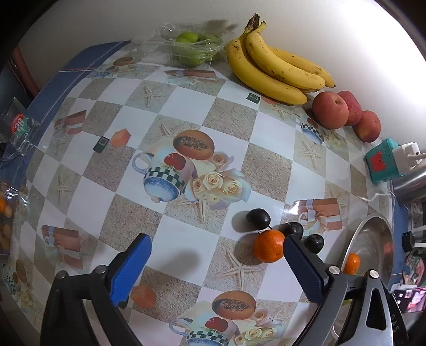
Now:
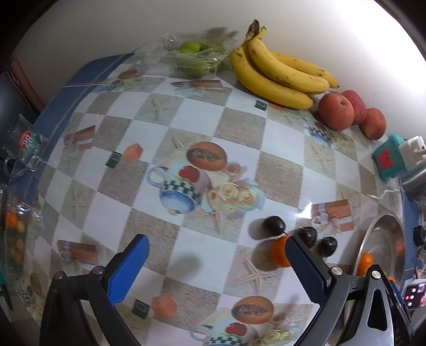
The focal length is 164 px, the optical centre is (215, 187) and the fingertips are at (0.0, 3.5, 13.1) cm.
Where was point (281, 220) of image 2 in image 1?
[266, 214]
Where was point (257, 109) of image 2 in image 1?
[249, 101]
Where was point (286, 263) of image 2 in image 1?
[270, 258]
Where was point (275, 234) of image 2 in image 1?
[260, 228]
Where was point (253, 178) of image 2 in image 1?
[239, 169]
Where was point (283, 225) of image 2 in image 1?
[269, 219]
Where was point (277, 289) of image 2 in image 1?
[259, 285]
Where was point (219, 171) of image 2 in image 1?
[205, 160]
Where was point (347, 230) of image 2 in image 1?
[334, 229]
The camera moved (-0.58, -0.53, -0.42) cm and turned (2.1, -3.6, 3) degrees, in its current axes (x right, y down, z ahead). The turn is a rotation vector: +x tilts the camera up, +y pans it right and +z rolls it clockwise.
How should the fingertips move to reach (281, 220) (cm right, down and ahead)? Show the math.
Same point in image 1: (266, 214)
Lens distortion: small
Corrected for the turn = (266, 214) rotated by (-2.1, 3.6, -3) degrees = (279, 218)
Shift in x = 279 - 281 = -2 px, too small to triangulate
Depth ≈ 15.9 cm
Right of the camera ≈ 6.9 cm
Down from the camera ≈ 3.5 cm
Offset = (right, down, depth) - fingertips = (6.9, 3.5, 15.9) - (0.0, 3.5, 13.1) = (6.9, 0.0, 2.8) cm
Between the fingers? no
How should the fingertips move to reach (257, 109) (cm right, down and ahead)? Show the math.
Same point in image 1: (249, 101)
Lens distortion: too large to triangulate
Depth ≈ 22.9 cm
Right of the camera ≈ 6.5 cm
Down from the camera ≈ -12.2 cm
Offset = (right, down, depth) - fingertips = (6.5, -12.2, 22.9) - (0.0, 3.5, 13.1) = (6.5, -15.7, 9.8) cm
Between the fingers? no
